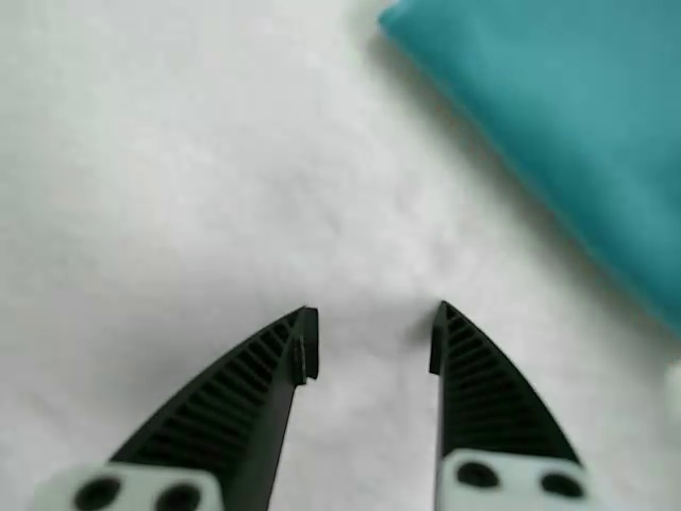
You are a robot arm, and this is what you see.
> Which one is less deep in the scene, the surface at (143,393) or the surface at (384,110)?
surface at (384,110)
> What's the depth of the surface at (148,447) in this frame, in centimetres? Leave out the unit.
8.3
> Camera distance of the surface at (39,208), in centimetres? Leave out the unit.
16.2
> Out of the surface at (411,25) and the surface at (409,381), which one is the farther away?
surface at (409,381)
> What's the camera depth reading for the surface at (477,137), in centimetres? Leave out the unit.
14.9
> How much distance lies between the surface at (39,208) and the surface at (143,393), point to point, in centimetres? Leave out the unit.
7.4
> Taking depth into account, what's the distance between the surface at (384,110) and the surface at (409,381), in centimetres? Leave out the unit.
9.3
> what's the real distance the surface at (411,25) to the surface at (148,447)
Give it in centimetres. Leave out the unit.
12.4
